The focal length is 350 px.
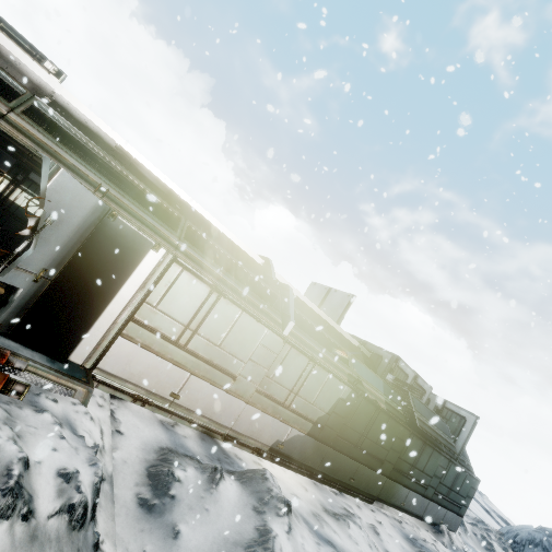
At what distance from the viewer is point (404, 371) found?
50.4 feet

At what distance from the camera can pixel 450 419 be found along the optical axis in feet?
55.5

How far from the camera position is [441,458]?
567 inches

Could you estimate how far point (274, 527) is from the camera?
19.0ft

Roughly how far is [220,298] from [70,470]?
436 centimetres

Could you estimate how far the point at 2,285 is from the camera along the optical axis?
9.21m

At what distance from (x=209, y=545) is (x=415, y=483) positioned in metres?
11.5

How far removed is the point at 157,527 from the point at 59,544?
1.64 metres

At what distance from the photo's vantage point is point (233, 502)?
19.2ft

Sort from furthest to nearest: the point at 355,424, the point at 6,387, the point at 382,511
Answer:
the point at 382,511
the point at 355,424
the point at 6,387

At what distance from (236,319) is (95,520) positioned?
4.50 meters

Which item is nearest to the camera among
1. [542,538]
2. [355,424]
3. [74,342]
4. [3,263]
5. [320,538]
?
[3,263]

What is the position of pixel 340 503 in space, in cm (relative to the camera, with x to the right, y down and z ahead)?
(182, 647, 1024)

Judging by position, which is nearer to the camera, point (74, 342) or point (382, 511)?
point (74, 342)

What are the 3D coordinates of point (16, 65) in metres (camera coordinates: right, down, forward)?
(-5.53, -4.50, 7.13)

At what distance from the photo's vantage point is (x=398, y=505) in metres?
13.3

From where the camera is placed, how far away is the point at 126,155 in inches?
340

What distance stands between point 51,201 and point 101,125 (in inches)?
170

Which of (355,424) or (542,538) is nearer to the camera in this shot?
(355,424)

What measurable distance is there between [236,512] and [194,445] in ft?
6.06

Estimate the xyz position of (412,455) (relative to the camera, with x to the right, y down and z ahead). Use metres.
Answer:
(4.97, 6.55, 13.19)

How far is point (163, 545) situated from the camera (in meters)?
4.58

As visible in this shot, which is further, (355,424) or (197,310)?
(355,424)
